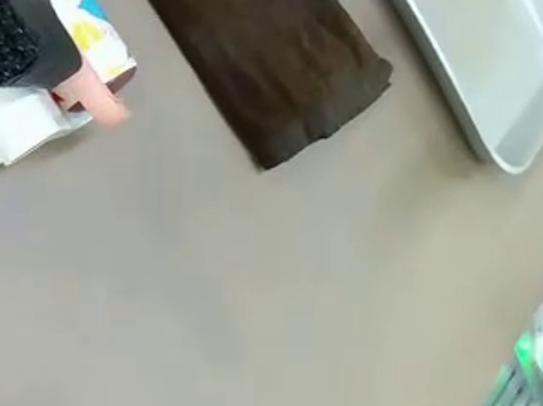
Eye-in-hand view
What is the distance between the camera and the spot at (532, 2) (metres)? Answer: The spot at (532, 2) has a depth from the camera of 0.756 metres.
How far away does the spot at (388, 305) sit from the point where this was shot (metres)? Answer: In this image, the depth of the spot at (388, 305) is roughly 0.487 metres.
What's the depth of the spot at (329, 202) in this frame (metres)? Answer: The distance between the camera and the spot at (329, 202) comes out to 0.467 metres.
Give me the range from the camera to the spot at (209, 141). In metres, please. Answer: As far as I can tell, the spot at (209, 141) is 0.409 metres from the camera.
